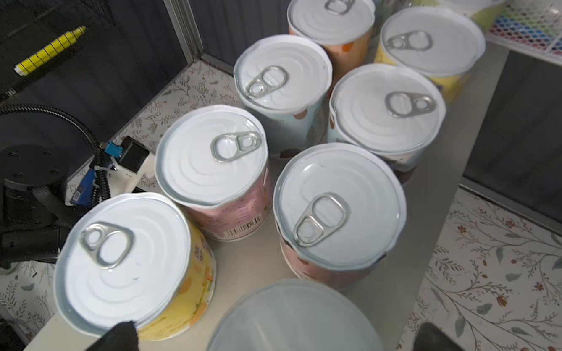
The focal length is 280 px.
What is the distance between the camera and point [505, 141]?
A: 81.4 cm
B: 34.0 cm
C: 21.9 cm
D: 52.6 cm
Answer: D
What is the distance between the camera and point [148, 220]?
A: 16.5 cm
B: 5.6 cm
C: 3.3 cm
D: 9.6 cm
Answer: A
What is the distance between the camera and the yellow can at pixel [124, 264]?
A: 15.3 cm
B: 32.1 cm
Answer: A
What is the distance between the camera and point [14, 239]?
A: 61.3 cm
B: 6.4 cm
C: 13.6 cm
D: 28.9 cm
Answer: D
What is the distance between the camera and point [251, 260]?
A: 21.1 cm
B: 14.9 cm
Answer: A
